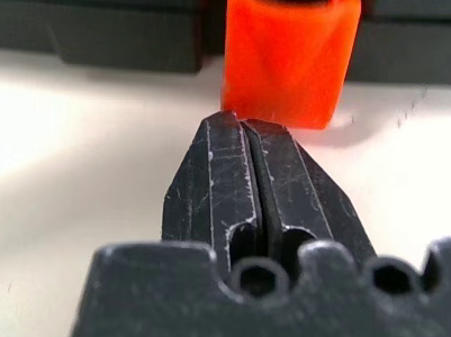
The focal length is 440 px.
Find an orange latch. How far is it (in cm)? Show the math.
Location: (290, 56)
Endpoints: (225, 41), (352, 48)
Apparent size = √((352 − 225)² + (48 − 41)²) = 127 px
Real size ≈ 2.8 cm
Distance from the camera = focal length × real size ÷ apparent size = 440 × 2.8 ÷ 127 = 9.7 cm
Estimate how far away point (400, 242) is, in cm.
10.0
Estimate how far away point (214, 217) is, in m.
0.062
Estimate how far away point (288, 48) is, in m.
0.094
